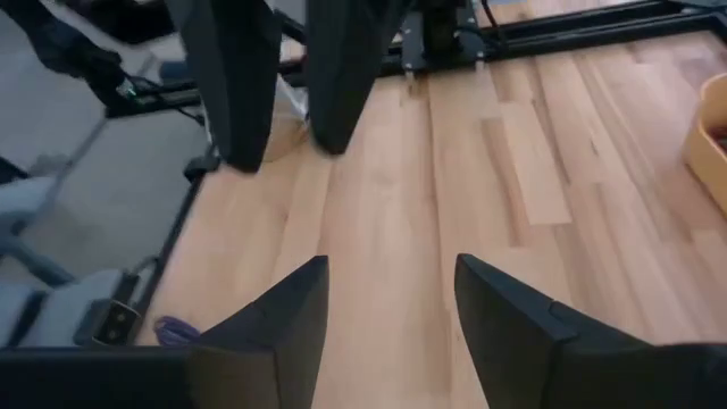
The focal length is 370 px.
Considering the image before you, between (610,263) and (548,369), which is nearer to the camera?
(548,369)

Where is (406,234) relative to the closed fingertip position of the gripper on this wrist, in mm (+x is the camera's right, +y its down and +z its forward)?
(39, 13, 299)

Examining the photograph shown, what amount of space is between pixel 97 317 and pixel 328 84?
16.05 inches

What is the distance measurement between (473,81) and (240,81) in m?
0.529

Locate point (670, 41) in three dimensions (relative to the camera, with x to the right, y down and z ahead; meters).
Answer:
(0.436, -0.232, 0.512)

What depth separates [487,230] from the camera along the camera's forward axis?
0.390m

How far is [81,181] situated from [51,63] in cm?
19.2

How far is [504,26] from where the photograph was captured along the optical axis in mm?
594

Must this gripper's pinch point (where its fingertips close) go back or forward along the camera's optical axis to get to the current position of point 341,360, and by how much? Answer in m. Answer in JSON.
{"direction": "forward", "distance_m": 0.229}

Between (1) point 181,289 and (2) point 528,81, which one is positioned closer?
(1) point 181,289

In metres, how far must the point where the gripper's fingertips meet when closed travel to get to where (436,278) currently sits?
0.272

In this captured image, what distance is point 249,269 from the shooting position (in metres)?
0.424

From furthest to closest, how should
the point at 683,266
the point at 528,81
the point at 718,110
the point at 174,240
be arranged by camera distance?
the point at 528,81 → the point at 174,240 → the point at 718,110 → the point at 683,266

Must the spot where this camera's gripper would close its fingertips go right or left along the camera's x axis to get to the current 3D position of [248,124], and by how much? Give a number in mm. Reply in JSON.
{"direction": "left", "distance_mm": 38}

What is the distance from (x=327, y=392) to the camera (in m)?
0.323

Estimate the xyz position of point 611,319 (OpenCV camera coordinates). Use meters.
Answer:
(0.214, 0.097, 0.311)

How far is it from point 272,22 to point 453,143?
396mm

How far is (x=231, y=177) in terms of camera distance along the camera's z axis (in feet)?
1.743

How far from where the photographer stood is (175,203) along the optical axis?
536 mm

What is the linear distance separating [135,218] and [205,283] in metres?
0.193

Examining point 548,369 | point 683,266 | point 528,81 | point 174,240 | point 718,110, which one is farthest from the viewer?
point 528,81

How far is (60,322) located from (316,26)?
0.486 metres

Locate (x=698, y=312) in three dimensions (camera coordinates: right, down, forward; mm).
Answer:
(278, 88, 300)

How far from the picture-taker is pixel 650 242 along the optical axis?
13.58 inches

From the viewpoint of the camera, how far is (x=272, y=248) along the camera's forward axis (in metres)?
0.437

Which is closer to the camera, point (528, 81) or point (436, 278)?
point (436, 278)

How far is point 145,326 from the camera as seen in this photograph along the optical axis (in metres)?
0.405
